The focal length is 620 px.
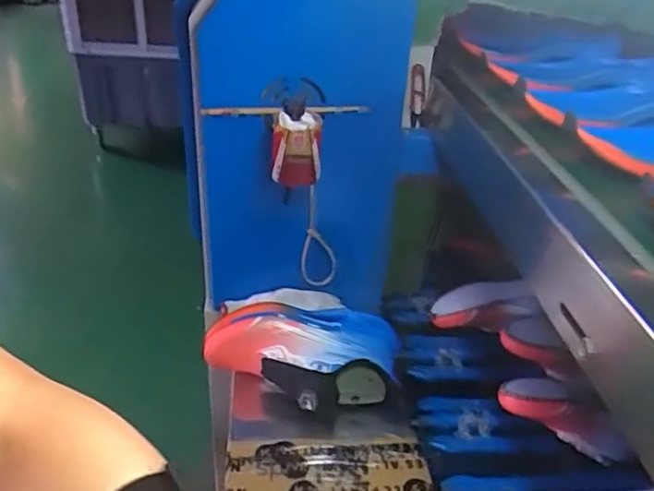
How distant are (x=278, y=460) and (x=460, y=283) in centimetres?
47.7

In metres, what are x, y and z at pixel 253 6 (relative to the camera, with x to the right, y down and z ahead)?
(-0.152, -0.494, 1.274)

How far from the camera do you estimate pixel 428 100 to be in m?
0.856

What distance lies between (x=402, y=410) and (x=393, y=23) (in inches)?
25.22

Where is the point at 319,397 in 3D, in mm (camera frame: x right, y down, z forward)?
(-10, 197, 799)

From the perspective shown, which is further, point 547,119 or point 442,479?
point 442,479

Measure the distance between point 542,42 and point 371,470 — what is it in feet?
2.061

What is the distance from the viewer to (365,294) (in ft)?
3.459

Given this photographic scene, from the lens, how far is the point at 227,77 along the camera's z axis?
1497 mm

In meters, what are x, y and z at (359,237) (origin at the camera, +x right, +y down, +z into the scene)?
(0.055, -0.013, 1.035)

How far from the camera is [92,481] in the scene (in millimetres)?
310

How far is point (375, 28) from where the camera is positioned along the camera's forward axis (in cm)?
108.3

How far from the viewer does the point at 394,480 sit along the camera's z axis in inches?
28.48

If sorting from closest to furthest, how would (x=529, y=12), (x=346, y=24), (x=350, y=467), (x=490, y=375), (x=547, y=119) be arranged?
(x=547, y=119) → (x=350, y=467) → (x=529, y=12) → (x=490, y=375) → (x=346, y=24)

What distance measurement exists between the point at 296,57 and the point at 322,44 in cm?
10.5

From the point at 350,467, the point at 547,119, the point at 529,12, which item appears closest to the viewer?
the point at 547,119

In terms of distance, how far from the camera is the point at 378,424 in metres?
0.824

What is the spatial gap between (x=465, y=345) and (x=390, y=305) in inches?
5.79

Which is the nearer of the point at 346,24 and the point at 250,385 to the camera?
the point at 250,385

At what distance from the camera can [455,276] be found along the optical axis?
1076 millimetres

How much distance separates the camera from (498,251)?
1042 millimetres

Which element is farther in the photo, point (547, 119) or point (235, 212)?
point (235, 212)

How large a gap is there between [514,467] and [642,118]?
1.503 ft
